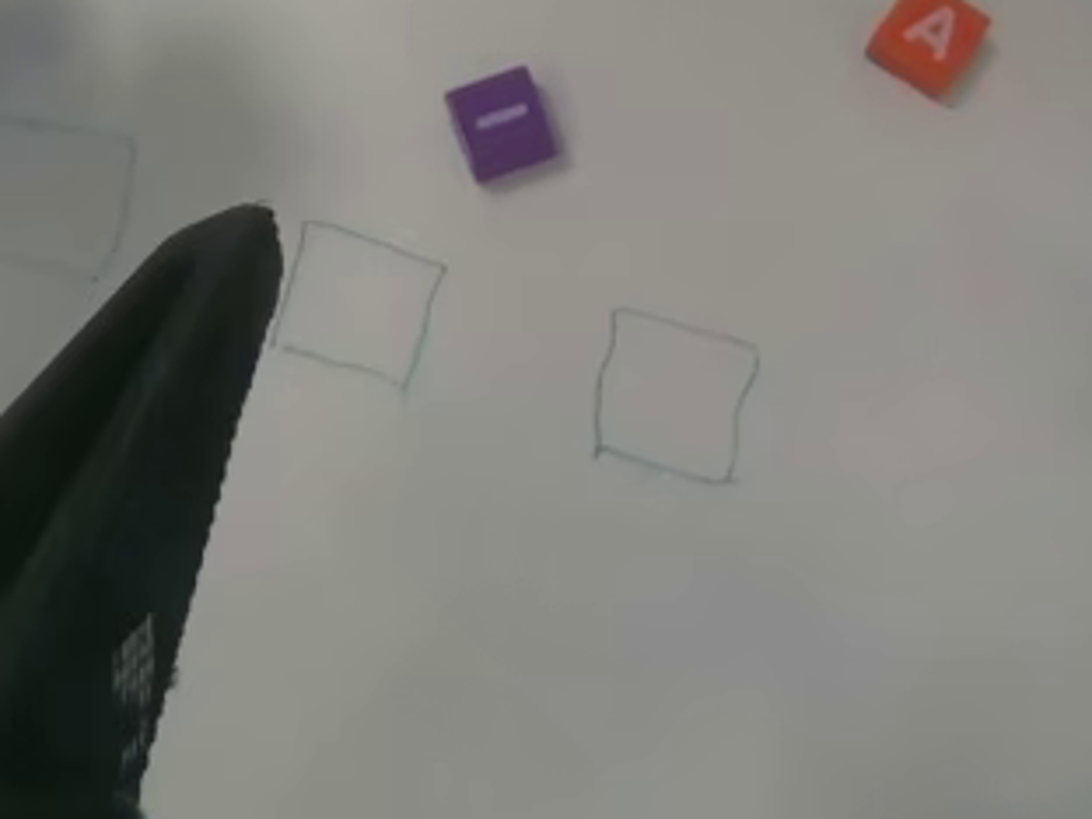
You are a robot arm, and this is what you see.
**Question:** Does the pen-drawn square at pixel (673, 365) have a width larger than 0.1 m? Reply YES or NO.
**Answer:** NO

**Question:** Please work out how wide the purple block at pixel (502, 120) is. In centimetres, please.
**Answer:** about 2.9 cm

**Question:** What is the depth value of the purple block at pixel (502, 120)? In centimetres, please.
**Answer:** about 37.8 cm

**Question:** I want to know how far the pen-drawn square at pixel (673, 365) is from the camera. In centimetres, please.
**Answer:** about 38.0 cm

